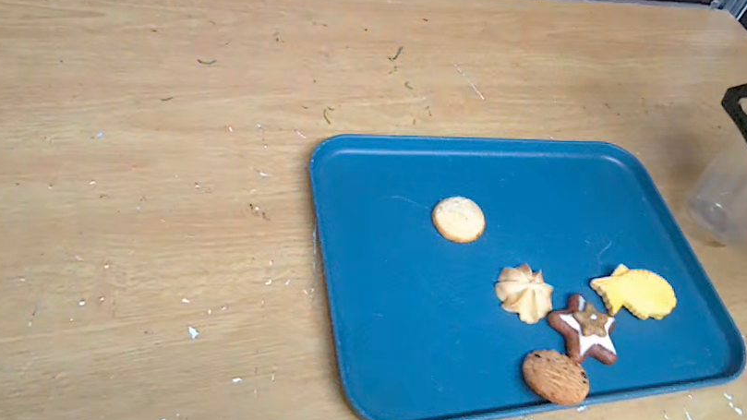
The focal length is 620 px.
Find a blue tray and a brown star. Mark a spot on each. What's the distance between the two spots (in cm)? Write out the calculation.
Blue tray: at (429, 343), depth ≈ 39.6 cm
Brown star: at (583, 324), depth ≈ 42.3 cm
Difference across the image ≈ 10.5 cm
Depth difference = 42.3 - 39.6 = 2.7 cm
Distance = sqrt(difference across the image^2 + depth difference^2) = sqrt(10.5^2 + 2.7^2) = 10.8 cm
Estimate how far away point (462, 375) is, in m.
0.389
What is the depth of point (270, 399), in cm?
34.9
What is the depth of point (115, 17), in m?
0.511
